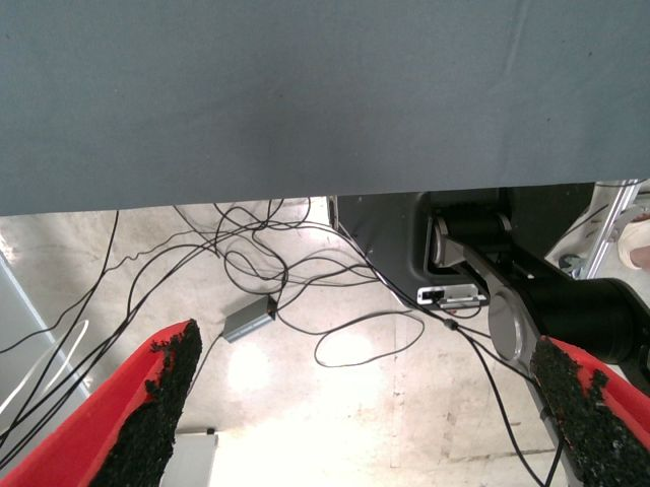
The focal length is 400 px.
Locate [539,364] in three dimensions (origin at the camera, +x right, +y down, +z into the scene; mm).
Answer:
(51, 29, 96)

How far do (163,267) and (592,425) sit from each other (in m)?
1.388

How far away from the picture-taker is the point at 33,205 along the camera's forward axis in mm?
248

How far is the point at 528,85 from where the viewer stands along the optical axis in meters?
0.222

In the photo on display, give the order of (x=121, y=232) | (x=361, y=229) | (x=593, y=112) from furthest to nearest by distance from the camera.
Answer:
(x=121, y=232), (x=361, y=229), (x=593, y=112)

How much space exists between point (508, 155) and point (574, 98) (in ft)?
0.152

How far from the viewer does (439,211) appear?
90.7 cm

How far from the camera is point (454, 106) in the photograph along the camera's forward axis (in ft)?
0.745

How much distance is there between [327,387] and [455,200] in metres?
1.123

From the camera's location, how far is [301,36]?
0.203 meters

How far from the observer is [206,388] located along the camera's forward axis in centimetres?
168.7

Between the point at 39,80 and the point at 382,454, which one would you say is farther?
the point at 382,454

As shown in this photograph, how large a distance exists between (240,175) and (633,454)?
223 millimetres

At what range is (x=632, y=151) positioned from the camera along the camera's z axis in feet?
0.815

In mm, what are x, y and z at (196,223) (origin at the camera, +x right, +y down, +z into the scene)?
(-422, -74, 1231)

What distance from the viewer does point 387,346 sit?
157.9cm

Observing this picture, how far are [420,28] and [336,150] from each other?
79mm

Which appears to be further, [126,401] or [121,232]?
[121,232]

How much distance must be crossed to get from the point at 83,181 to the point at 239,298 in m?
1.203

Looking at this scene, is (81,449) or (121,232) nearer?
(81,449)

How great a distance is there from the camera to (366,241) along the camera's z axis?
94.0 cm

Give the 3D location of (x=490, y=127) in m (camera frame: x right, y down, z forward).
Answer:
(0.095, -0.072, 0.235)

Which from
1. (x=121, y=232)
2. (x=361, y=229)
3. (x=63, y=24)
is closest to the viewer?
(x=63, y=24)
